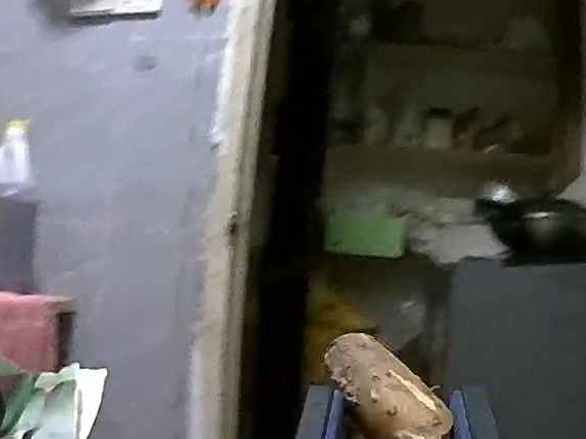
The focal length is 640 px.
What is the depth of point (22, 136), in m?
0.799
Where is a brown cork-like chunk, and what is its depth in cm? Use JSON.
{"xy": [401, 418], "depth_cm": 11.4}
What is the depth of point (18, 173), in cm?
77.5
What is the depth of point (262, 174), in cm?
101.4
